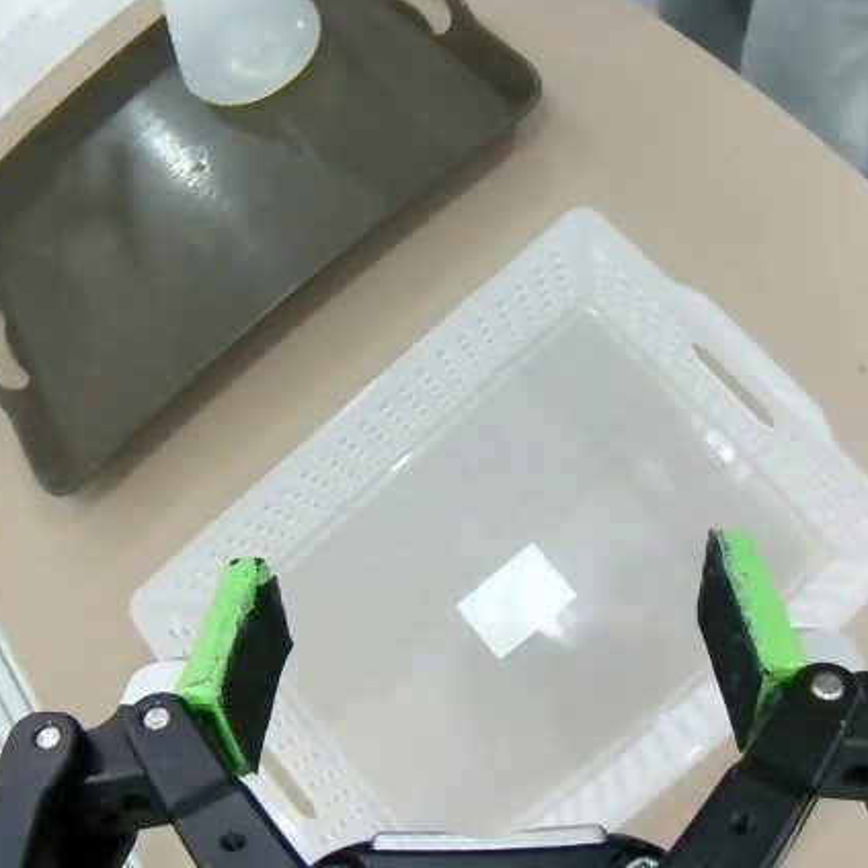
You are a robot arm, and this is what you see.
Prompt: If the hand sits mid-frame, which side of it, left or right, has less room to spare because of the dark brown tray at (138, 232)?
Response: left

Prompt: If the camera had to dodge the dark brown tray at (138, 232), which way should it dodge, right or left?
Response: right

